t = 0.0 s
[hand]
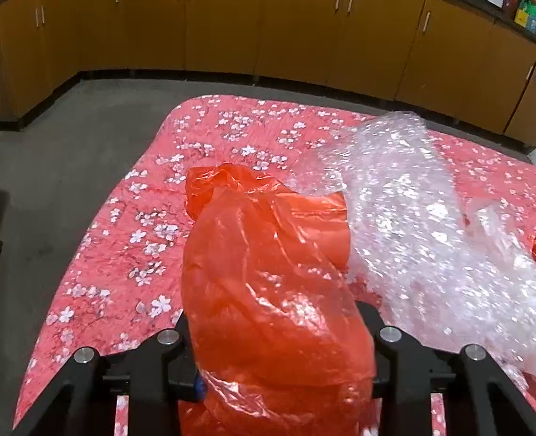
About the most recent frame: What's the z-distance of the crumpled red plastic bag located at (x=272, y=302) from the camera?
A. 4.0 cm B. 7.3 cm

B

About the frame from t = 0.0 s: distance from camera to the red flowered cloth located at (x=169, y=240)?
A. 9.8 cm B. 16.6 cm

B

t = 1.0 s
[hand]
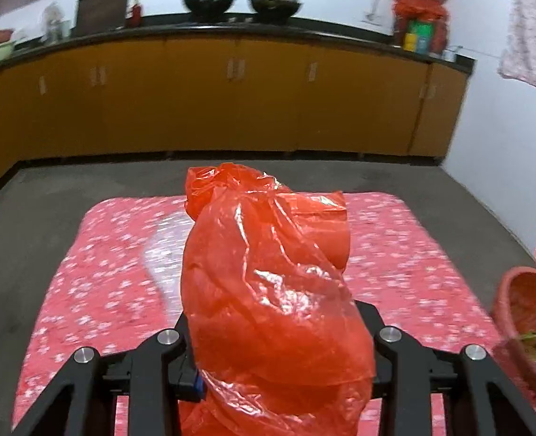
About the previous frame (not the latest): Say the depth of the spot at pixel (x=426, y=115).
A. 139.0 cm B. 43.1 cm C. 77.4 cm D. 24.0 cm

A

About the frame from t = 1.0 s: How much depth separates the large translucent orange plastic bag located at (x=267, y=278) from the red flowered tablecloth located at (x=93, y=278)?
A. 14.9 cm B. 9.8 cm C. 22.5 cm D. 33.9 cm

C

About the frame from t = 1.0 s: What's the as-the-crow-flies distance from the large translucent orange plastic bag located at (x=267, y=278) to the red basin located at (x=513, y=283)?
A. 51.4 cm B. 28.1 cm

A

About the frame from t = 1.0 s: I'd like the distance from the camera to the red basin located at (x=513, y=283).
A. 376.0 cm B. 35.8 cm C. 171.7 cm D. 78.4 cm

B

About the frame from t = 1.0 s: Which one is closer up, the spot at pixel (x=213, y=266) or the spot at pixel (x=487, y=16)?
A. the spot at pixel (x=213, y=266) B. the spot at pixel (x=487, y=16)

A

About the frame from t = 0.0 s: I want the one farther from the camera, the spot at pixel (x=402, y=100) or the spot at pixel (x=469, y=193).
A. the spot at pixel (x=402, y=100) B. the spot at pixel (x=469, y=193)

A

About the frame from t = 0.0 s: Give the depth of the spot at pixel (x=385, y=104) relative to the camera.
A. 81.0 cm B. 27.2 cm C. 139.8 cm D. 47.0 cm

C

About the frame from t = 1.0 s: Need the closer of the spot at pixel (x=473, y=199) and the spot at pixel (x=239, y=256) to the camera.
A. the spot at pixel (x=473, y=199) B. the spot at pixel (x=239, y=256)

B

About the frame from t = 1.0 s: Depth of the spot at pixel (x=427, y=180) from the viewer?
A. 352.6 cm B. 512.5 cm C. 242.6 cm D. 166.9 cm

D

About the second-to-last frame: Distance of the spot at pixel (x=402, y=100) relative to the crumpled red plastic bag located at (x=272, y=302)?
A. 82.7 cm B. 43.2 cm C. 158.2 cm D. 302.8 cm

C

